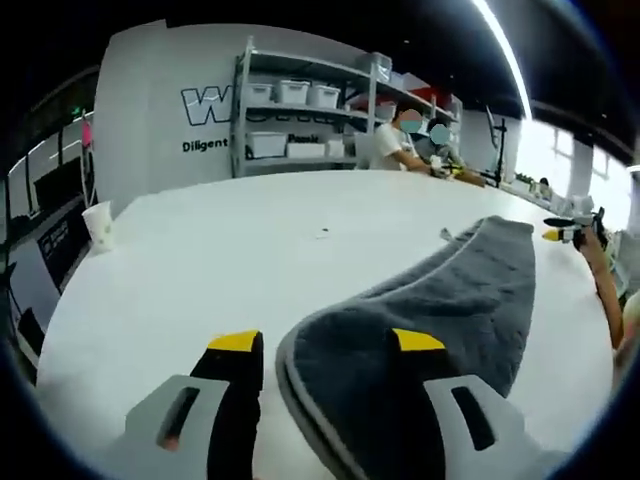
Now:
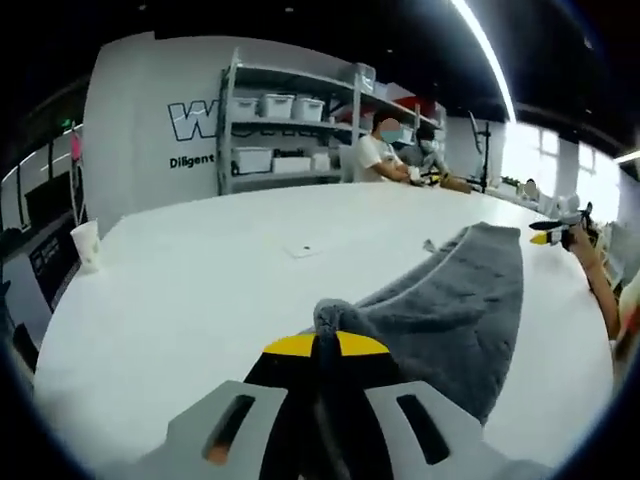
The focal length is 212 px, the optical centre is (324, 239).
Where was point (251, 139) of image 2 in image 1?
[266, 124]
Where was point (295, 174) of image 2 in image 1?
[309, 160]
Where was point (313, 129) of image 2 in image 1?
[328, 116]
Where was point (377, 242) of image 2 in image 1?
[393, 229]
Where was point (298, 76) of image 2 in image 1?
[313, 63]
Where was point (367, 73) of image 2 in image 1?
[383, 62]
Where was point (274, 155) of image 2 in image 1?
[288, 140]
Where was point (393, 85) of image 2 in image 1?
[409, 75]
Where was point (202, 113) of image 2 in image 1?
[216, 99]
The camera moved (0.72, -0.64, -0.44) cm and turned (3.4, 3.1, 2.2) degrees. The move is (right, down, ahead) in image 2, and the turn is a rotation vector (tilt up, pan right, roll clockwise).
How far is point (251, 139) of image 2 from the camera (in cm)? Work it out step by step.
Same point in image 1: (266, 124)
Lens distortion: too large to triangulate
Depth by eye: about 223.8 cm
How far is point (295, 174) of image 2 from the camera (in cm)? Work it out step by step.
Same point in image 1: (309, 160)
Lens distortion: small
Corrected for the turn = (309, 160) rotated by (-3.4, -3.1, -2.2) degrees = (295, 174)
Shift in x = 295 - 295 = 0 px, too small to triangulate
Depth by eye: about 222.9 cm
